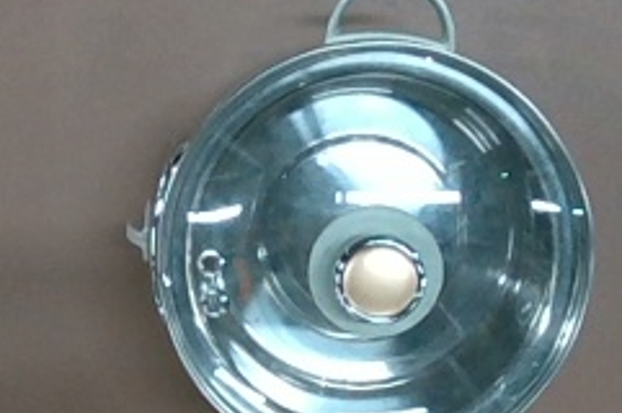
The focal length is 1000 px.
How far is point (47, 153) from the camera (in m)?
0.677
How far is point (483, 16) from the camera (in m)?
0.659
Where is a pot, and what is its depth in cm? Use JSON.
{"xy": [375, 269], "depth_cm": 50.7}
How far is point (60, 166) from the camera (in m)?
0.679
